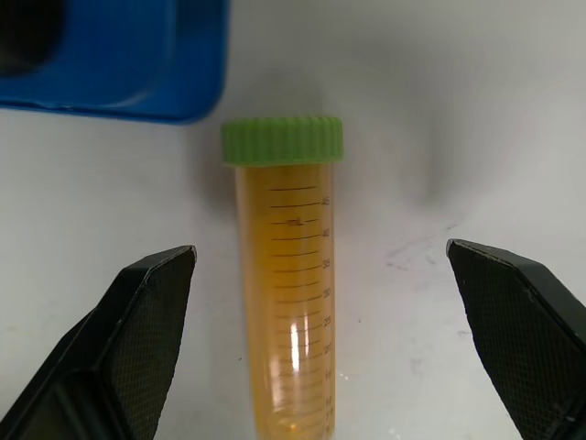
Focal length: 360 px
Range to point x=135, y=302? 2.6 inches.
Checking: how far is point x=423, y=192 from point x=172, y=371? 3.6 inches.
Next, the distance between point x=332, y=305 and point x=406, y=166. 2.0 inches.
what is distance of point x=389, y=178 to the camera 4.7 inches.
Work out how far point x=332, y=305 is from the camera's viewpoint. 4.6 inches.
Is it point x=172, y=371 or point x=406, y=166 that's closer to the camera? Point x=172, y=371.
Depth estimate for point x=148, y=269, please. 2.9 inches.
